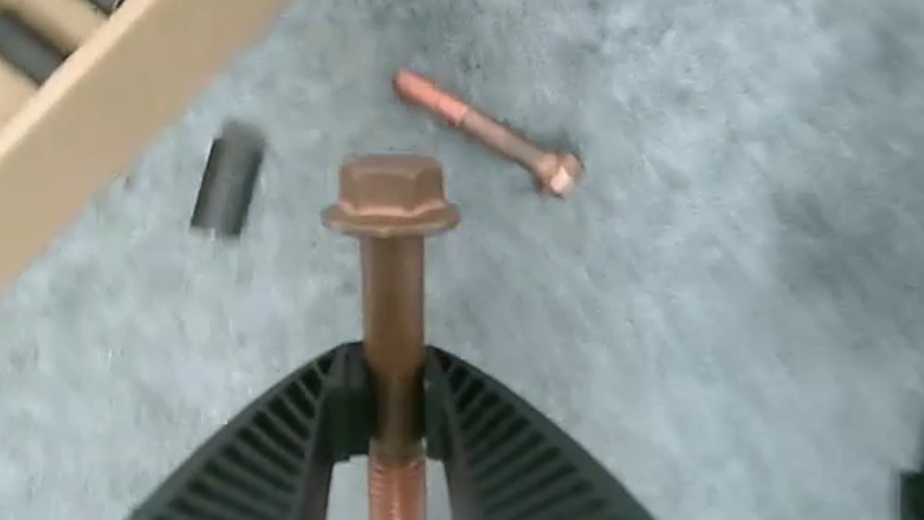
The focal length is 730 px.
**Question:** So how far away from us is the copper bolt at pixel (392,275) in this picture?
**Answer:** 11.8 cm

**Question:** Camera-to-loose bolt at pixel (484,132) range?
**Answer:** 25.9 cm

**Question:** For my lab report, what is the width of the loose sleeve?
**Answer:** 1.8 cm

**Question:** Work out how far the loose sleeve is from the camera's viewpoint.
**Answer:** 25.7 cm

